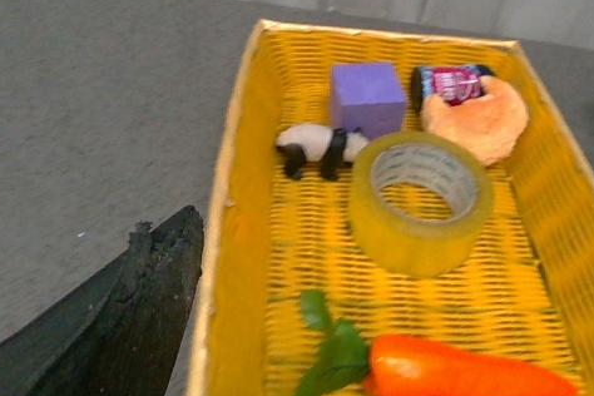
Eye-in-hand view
Prompt: The distance from the gripper fingertips to the tape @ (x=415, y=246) is what? Roughly is fine. Say it as you would aloud.
Response: Ten inches.

Prompt: The distance from the gripper fingertips to the yellow basket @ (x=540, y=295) is what? Roughly is fine. Say it as you would aloud.
Response: Thirteen inches.

